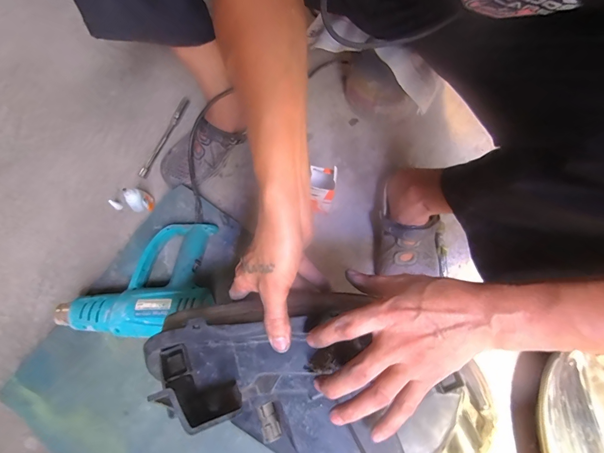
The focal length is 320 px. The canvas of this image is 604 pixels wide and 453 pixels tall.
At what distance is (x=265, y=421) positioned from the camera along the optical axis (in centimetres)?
35.2

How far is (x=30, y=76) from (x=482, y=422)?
1.087 m

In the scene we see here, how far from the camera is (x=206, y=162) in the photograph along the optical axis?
0.626 meters

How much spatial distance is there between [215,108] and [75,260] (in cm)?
39.6

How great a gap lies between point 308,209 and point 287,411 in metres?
0.222

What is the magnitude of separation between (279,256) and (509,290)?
0.196 m

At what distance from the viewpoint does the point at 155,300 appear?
49.5 cm

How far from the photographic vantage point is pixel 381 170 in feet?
2.232

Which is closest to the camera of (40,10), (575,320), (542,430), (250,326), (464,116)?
(575,320)

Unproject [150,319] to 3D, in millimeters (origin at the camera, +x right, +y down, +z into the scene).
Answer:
(-229, 140, 487)

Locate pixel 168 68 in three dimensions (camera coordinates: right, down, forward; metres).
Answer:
(-0.302, -0.358, 0.730)

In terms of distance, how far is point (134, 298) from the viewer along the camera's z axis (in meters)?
0.498

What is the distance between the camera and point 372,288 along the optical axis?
32.6cm

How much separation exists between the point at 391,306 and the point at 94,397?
1.684ft

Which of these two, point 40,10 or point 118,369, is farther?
point 40,10

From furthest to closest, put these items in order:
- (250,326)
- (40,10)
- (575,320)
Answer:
(40,10) → (250,326) → (575,320)

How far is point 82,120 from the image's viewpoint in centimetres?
70.5

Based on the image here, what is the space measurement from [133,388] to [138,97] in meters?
0.593

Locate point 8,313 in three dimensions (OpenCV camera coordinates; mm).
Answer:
(-525, 155, 578)

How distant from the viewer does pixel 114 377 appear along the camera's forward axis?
522 mm

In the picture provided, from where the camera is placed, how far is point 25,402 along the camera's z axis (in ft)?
1.661

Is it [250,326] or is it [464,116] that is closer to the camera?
[250,326]

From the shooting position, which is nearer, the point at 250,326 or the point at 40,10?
the point at 250,326
